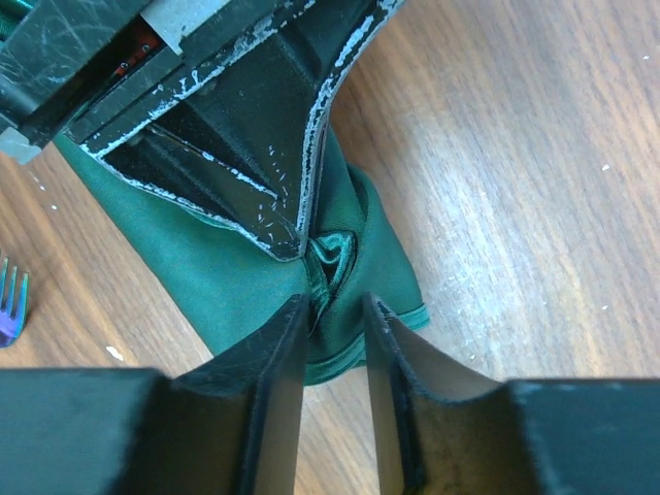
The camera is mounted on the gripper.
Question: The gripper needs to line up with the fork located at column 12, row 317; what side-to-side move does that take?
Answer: 6.1 in left, approximately.

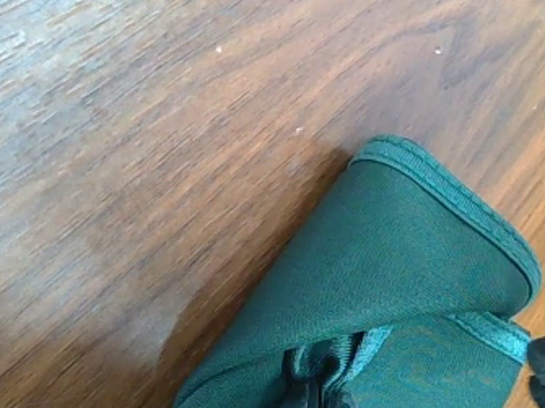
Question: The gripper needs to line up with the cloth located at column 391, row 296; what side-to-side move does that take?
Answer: 0.6 in right, approximately.

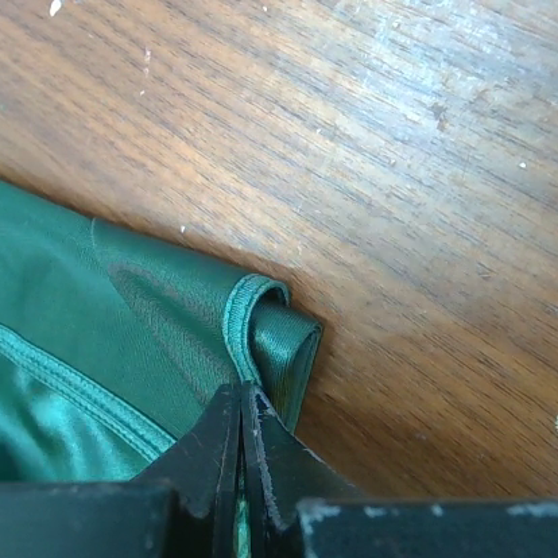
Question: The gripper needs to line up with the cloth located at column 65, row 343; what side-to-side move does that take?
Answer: 2.7 in left, approximately.

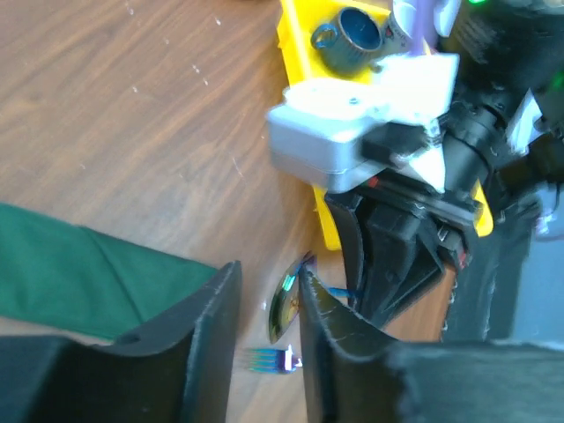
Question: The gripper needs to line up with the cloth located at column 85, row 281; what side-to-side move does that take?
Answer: 6.5 in left, approximately.

